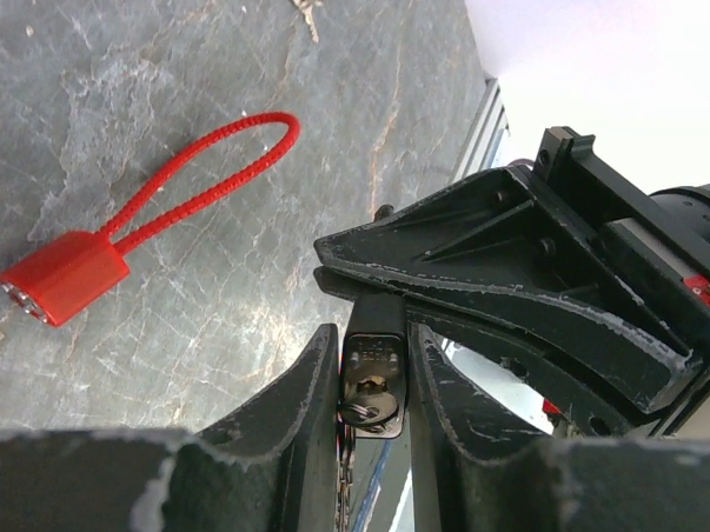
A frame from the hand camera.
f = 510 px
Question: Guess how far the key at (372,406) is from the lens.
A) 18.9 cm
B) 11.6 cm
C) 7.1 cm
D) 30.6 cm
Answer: B

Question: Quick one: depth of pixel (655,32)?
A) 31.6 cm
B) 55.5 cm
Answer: B

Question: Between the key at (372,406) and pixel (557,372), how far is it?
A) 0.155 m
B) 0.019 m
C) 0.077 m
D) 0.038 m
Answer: C

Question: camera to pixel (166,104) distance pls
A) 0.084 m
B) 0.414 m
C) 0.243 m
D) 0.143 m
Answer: C

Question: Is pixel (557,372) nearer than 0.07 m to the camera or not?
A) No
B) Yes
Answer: A

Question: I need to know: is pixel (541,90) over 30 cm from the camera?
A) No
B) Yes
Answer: B

